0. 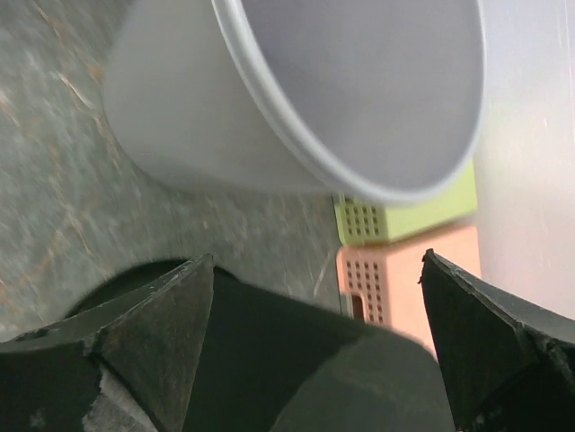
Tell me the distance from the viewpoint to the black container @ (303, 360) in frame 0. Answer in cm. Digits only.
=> 18.8
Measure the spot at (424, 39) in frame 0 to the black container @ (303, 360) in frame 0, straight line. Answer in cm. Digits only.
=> 28.3
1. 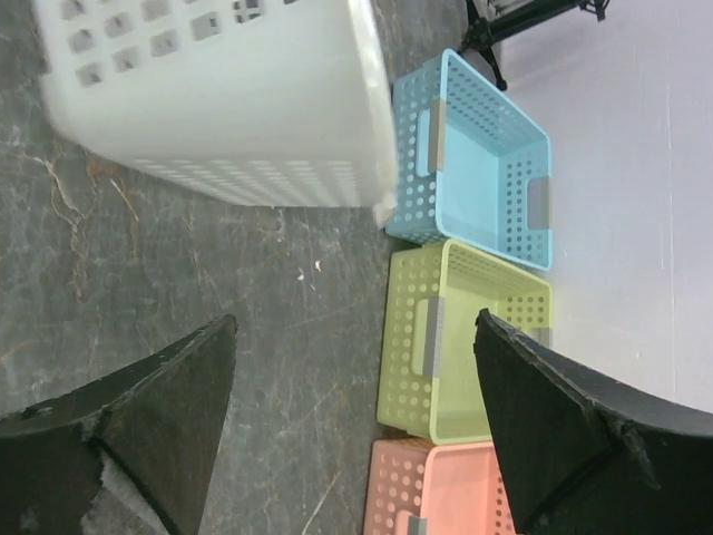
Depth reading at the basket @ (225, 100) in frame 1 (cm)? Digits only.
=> 13.6
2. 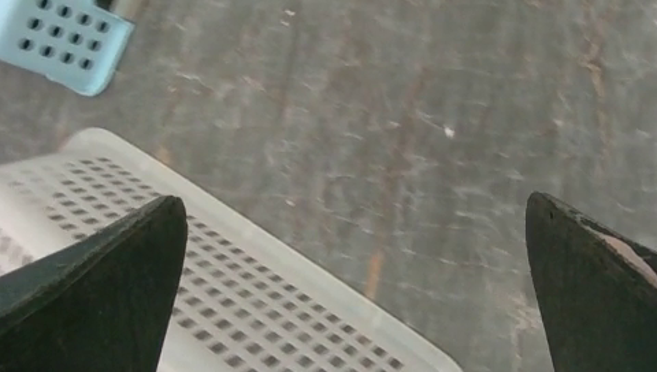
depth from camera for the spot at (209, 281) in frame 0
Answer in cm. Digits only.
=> 14.3
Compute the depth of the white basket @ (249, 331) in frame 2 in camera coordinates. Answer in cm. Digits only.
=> 29.9
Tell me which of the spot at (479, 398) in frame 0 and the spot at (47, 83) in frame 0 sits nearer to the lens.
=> spot at (479, 398) in frame 0
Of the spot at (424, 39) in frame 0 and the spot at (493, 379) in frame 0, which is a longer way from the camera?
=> spot at (424, 39) in frame 0
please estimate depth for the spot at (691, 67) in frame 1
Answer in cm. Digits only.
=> 63.7
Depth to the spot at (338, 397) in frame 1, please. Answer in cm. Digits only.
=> 48.7
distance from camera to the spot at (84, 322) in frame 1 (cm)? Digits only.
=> 32.1
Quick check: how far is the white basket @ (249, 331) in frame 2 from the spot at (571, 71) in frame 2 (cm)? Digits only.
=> 21.0
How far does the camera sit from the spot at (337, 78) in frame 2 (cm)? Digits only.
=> 35.8
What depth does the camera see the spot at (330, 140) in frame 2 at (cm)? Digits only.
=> 35.7
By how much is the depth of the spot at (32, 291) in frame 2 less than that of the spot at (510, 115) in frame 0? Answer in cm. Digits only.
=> 54.4
